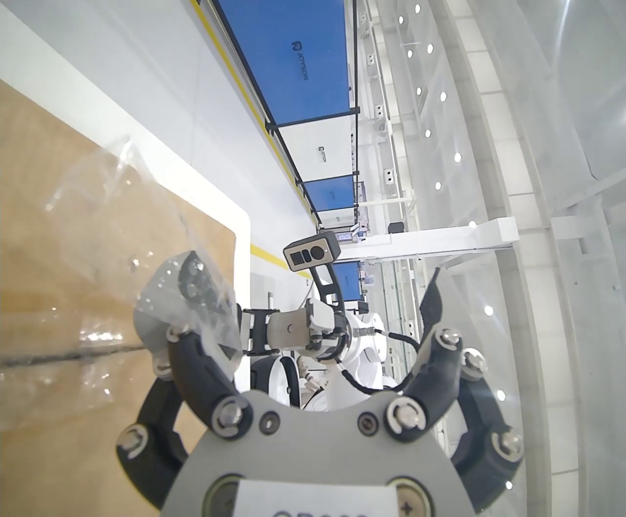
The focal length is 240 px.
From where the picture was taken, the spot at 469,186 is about 18.8 ft away.
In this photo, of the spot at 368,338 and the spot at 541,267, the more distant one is the spot at 541,267.
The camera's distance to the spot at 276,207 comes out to 9.8 ft.
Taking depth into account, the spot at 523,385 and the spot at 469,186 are 15.6 ft apart.
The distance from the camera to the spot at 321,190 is 14.4 ft.
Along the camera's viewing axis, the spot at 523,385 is 15.8 ft out.
